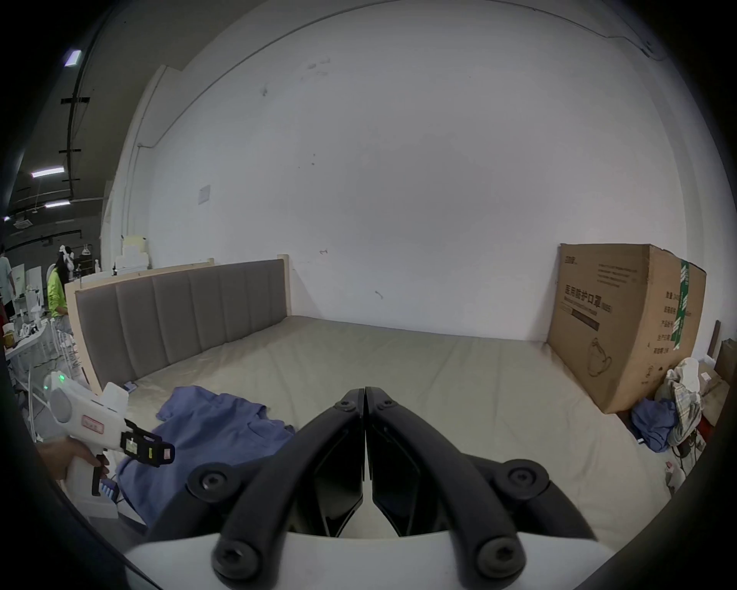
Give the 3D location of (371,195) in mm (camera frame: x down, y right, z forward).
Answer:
(-522, 14, 1060)

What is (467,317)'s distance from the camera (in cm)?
101.3

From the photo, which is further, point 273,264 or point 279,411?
point 273,264

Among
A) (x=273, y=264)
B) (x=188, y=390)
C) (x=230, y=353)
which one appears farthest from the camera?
(x=273, y=264)

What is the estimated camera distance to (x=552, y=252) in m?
0.80

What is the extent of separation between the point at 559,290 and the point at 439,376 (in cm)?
75.3

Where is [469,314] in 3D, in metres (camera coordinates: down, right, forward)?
(0.091, 0.501, 1.007)

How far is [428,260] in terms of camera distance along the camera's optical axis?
1028mm

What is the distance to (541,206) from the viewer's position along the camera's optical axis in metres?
0.78

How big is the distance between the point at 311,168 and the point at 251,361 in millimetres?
1103

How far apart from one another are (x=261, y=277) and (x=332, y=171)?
2.327 feet

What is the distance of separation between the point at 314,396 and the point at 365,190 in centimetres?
98.6

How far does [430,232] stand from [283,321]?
946 millimetres

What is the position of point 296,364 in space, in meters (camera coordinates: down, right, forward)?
(0.245, -0.259, 0.728)

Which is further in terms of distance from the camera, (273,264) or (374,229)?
(273,264)

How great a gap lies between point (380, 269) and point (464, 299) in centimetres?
45.0

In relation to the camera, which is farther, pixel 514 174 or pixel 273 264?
pixel 273 264

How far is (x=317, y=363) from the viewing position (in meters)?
0.74

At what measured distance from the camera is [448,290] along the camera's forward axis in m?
1.02

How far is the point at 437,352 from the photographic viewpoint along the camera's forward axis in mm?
842

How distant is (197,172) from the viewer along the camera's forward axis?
1.56m

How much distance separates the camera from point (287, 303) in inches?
51.91

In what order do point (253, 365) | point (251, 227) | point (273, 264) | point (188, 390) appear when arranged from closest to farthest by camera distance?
point (188, 390) → point (253, 365) → point (273, 264) → point (251, 227)
